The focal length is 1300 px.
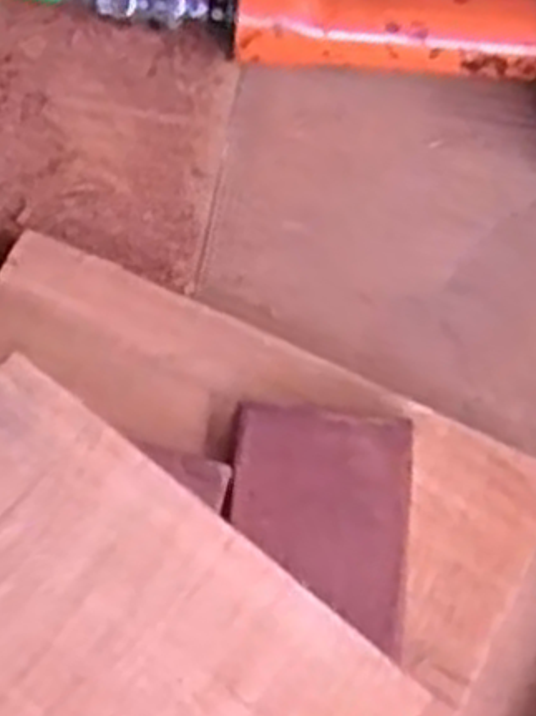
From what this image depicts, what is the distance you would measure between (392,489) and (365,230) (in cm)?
11.9

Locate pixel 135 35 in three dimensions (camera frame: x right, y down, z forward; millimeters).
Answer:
(-57, -137, 562)

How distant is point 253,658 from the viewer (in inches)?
16.82

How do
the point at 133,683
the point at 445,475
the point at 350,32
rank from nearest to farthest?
the point at 133,683
the point at 445,475
the point at 350,32

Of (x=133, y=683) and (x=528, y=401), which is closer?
(x=133, y=683)

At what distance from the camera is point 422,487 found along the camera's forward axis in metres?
0.482

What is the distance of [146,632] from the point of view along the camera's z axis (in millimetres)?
427

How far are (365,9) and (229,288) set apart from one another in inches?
4.82

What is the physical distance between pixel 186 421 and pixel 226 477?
0.102 ft

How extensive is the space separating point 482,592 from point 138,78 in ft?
0.846

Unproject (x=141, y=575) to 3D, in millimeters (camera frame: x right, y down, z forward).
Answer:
(-43, 74, 434)

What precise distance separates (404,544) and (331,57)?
0.204 meters

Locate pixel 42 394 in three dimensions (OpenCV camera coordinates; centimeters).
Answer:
(-8.0, 1.3, 45.7)

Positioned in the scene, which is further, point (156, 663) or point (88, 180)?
point (88, 180)

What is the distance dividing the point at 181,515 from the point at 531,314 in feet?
0.559

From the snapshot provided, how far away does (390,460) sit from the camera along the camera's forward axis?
1.552 ft

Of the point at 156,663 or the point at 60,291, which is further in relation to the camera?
the point at 60,291

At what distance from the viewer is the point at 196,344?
0.498 m

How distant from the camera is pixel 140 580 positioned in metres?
0.434

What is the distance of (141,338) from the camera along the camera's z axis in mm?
495

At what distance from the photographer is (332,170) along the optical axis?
1.788ft

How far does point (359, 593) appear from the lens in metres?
0.450

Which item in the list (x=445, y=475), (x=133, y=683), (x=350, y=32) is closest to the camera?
(x=133, y=683)
